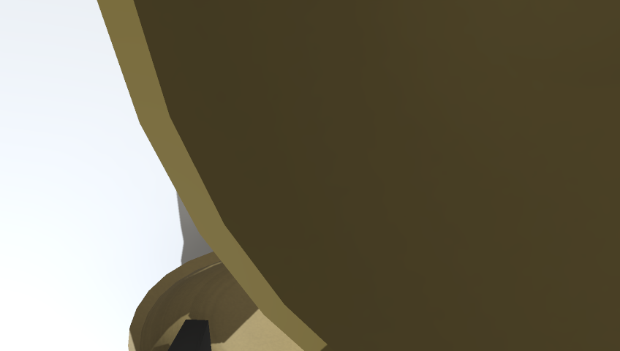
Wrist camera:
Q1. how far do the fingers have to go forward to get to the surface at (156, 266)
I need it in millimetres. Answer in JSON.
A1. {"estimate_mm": 7}

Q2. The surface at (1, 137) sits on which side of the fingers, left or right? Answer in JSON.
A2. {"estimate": "left"}

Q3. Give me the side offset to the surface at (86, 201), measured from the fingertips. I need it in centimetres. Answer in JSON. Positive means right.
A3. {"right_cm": -6.9}

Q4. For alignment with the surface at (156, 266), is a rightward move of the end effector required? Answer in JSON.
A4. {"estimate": false}

